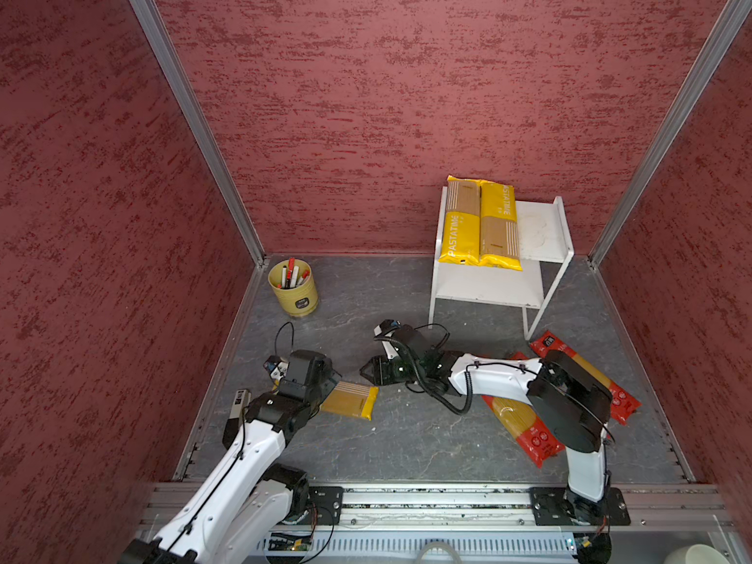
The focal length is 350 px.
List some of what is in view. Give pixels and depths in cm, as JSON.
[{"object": "white cable loop", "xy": [441, 544], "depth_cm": 71.4}, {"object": "yellow chopstick holder cup", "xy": [292, 282], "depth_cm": 102.2}]
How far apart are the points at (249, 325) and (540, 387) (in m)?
0.868
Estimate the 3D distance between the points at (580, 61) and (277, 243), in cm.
102.4
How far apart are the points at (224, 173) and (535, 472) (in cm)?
112.4
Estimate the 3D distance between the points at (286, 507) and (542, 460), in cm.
54.8
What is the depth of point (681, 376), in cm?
88.6
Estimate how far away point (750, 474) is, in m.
0.701
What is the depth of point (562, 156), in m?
0.977
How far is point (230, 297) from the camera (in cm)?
109.8
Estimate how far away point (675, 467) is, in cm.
82.8
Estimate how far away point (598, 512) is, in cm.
64.5
